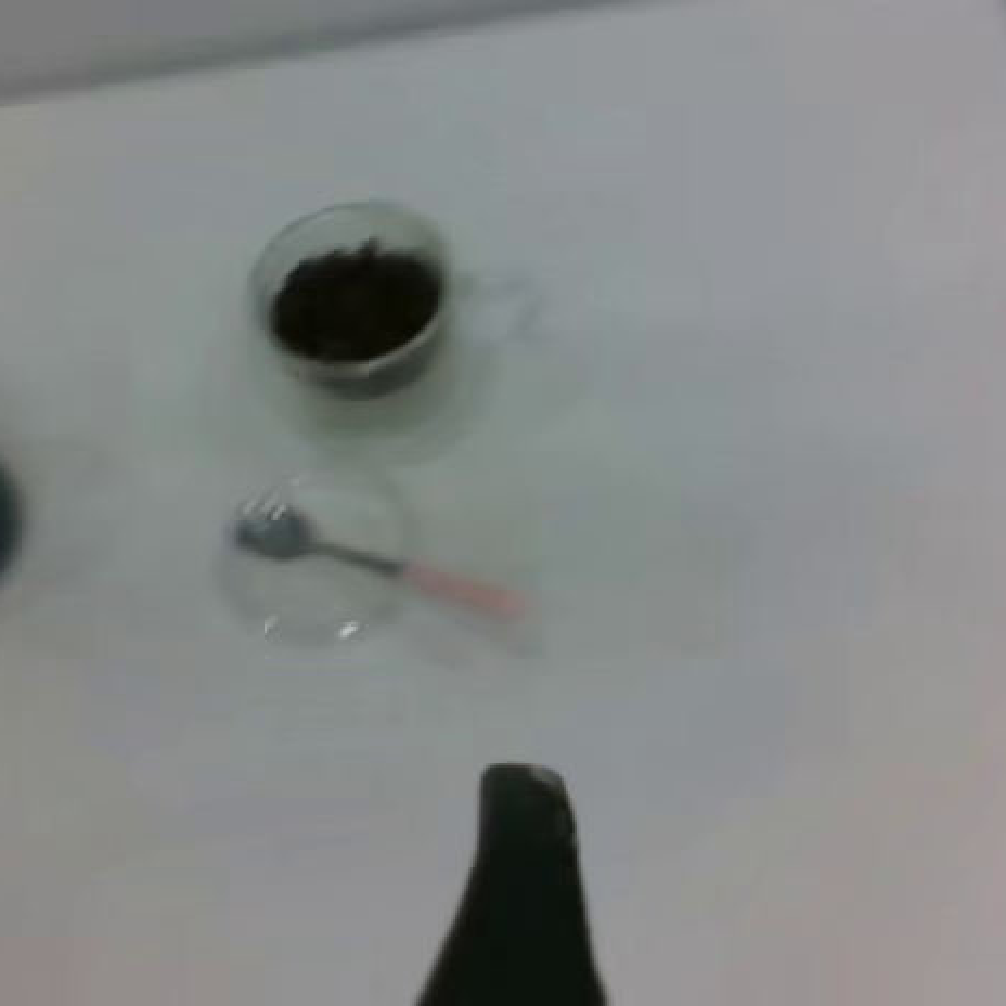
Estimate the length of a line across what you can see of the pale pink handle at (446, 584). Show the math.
True span ≈ 5.3 cm
Edge pixels: (402, 570), (524, 609)
Span in pixels = √((524 − 402)² + (609 − 570)²) = 128 px
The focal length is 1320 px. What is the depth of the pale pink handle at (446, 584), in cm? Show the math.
Distance = focal length × true span / span in pixels = 1320 × 5.3 / 128 = 54.7 cm
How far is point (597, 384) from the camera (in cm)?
57.8
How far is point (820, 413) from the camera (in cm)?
55.3
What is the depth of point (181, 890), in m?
0.51
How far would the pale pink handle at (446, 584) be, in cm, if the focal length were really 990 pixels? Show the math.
Distance = focal length × true span / span in pixels = 990 × 5.3 / 128 = 41.0 cm
